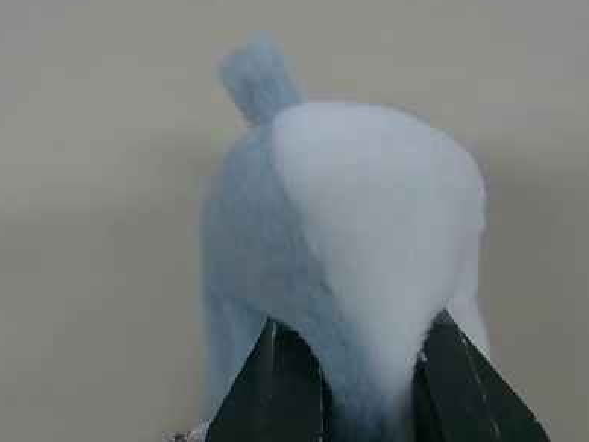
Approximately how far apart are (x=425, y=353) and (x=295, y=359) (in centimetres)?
1.5

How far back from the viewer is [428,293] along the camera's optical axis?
0.07 meters

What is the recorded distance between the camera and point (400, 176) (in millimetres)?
77

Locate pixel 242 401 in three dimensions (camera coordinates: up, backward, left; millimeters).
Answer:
(-20, -64, 6)

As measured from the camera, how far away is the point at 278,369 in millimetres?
66

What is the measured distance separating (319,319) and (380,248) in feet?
0.04

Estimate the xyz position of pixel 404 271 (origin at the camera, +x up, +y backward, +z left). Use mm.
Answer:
(-6, -71, -13)

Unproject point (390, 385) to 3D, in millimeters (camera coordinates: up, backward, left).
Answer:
(-19, -67, -11)

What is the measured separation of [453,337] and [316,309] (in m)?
0.02

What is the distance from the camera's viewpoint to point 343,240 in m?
0.07

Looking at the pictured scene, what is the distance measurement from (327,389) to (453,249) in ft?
0.08

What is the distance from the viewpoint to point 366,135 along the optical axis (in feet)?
0.27

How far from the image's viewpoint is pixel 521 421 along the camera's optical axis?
0.209 feet

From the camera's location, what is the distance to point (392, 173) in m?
0.08

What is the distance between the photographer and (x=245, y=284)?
8.2cm

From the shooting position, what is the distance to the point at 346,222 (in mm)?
72
